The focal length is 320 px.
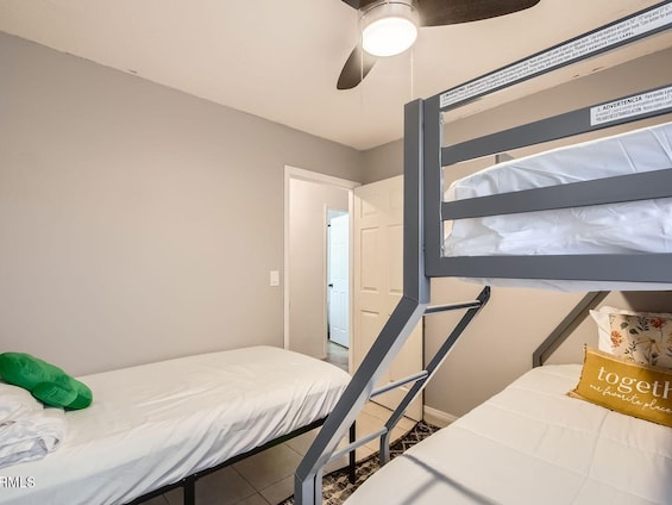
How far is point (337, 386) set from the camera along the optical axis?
1879 millimetres

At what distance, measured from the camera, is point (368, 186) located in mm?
3202

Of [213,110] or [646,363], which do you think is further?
[213,110]

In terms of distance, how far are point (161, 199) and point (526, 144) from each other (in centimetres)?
216

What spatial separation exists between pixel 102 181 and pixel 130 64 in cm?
72

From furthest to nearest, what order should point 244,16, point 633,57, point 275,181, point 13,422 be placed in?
point 275,181, point 633,57, point 244,16, point 13,422

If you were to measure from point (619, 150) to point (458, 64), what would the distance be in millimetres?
1640

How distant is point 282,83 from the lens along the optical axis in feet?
7.04

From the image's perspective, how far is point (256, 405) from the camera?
5.04 ft

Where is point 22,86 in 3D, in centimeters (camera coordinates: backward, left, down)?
(-170, 167, -88)

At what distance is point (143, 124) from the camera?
2.10 metres

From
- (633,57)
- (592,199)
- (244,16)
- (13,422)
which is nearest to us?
(592,199)

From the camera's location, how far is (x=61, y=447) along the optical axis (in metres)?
1.10

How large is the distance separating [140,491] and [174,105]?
7.19 feet

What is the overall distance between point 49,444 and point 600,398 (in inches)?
89.0

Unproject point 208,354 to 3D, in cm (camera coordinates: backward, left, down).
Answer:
(-227, 90, 72)

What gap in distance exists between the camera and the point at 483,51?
183 cm

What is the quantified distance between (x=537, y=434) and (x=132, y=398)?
1.77 metres

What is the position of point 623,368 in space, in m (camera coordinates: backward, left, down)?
(-1.56, -1.37, 0.55)

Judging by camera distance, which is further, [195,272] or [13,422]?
[195,272]

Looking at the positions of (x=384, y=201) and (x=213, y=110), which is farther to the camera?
(x=384, y=201)

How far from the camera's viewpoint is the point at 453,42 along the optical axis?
1.73m

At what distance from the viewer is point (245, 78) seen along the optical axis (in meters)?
2.07
